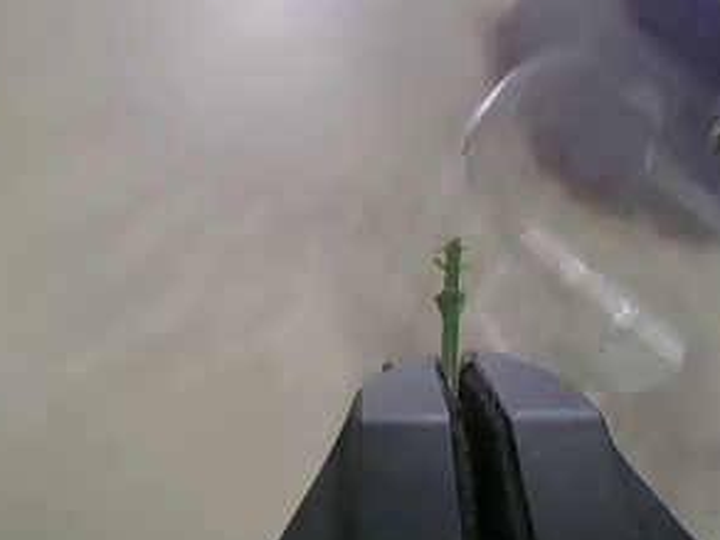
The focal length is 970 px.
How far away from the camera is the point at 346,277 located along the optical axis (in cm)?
31.8

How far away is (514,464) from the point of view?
0.241 feet

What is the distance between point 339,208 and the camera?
0.342 m

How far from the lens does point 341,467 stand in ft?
0.259

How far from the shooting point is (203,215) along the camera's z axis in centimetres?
30.2

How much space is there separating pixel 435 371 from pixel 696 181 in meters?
0.383

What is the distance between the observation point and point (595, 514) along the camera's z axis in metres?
0.068

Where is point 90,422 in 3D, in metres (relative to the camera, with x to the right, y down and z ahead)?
(-0.064, 0.036, 0.229)

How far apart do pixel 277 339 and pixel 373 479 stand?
213 millimetres

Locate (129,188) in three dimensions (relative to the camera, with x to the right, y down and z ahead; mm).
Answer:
(-69, -24, 293)

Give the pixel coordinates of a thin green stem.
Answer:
(452,316)

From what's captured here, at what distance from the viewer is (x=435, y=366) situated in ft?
0.306

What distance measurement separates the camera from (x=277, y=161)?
1.119ft
